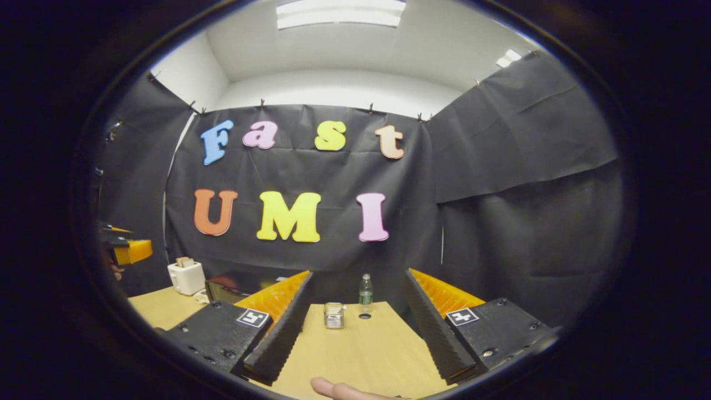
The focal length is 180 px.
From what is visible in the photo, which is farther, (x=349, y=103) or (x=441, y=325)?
(x=349, y=103)

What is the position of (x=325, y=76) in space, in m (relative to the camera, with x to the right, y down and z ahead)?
(-0.305, -1.407, 1.292)

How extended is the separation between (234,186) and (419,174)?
1187mm

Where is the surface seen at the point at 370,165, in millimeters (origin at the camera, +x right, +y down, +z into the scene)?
(86, -278, 1093)

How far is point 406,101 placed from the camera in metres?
1.394

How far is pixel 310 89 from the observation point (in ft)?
3.886

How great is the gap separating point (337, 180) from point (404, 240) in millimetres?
574

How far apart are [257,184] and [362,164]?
65.4 centimetres

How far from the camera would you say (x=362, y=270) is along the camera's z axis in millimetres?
934

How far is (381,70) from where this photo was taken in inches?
61.24

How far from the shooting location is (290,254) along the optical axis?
87.9cm

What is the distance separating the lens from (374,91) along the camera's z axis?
1390mm

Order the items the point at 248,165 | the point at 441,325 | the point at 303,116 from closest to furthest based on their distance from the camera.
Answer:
the point at 441,325 → the point at 248,165 → the point at 303,116

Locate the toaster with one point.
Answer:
[186,276]

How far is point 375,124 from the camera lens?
1192 mm

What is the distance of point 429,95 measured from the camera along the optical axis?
4.928ft

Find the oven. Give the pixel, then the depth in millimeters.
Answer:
(228,289), 423 millimeters

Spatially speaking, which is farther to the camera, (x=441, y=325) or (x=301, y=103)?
(x=301, y=103)

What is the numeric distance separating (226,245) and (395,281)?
100.1 centimetres
